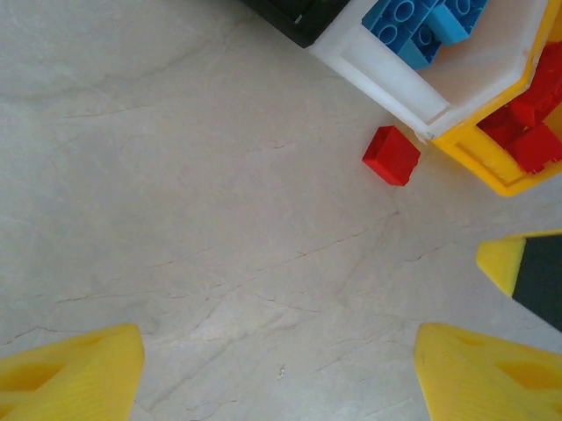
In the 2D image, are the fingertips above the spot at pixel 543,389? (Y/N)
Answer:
Y
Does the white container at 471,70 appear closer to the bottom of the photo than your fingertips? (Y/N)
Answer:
N
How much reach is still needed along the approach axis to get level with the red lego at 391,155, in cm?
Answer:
approximately 18.3 centimetres
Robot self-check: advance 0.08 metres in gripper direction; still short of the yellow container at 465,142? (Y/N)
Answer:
Y
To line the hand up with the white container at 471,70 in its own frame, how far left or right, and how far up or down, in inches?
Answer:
5.3 inches right; 2.2 inches up
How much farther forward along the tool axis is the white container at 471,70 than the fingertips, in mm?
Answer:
approximately 187 millimetres
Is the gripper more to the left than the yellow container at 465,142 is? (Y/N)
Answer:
Y
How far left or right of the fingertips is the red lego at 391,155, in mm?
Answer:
86 millimetres right
